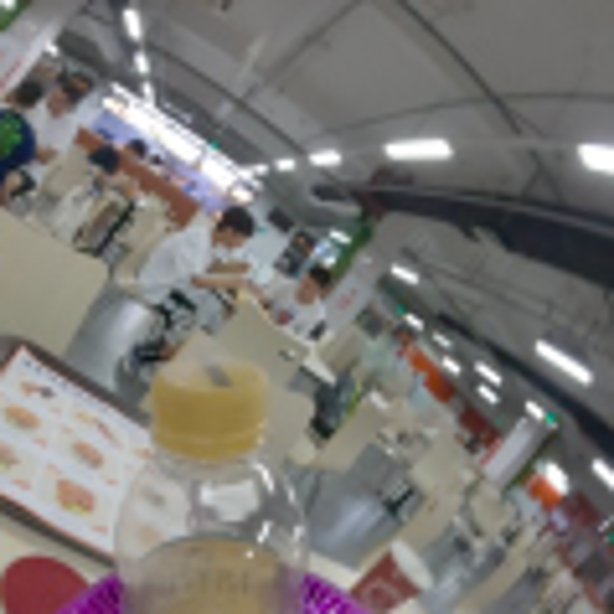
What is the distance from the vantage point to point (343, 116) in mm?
5606

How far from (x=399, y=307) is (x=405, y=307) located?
4.19 inches

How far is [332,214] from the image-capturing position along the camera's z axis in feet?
26.240

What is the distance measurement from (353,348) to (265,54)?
4.466m

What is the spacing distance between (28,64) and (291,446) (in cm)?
660.0

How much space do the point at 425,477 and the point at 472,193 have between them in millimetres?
3293

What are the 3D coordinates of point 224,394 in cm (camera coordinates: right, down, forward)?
(-1.6, 1.7, 8.8)

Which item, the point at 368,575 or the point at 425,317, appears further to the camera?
the point at 425,317

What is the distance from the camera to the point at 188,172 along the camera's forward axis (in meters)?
7.075

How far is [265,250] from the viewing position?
757.7 centimetres

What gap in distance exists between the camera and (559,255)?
12.587 feet

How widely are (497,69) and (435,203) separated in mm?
2528

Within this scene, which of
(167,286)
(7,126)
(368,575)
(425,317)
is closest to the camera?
(368,575)

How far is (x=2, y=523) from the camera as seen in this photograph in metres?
0.274

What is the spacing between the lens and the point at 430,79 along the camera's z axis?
12.314 feet

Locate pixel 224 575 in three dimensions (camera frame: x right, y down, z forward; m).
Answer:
(-0.017, 0.059, 0.086)

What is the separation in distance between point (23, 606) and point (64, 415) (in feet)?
0.886

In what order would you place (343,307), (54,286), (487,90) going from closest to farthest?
(54,286) < (487,90) < (343,307)

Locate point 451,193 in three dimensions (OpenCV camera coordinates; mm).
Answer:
(1787, -1428, 5181)

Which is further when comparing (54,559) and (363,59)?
(363,59)

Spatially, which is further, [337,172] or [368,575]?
[337,172]

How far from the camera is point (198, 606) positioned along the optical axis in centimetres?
8.4

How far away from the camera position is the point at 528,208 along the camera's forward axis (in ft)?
12.761
